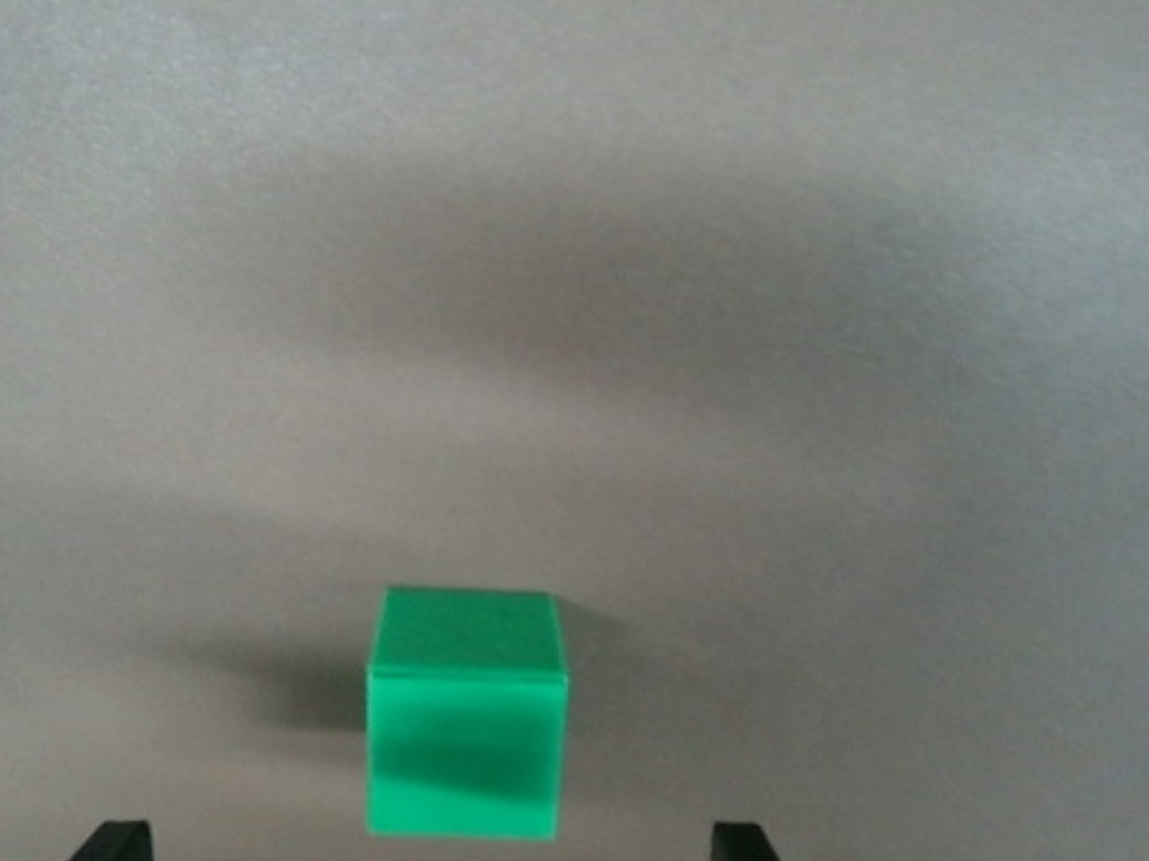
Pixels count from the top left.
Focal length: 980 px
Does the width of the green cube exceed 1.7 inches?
No
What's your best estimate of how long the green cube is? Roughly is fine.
Approximately 2 inches
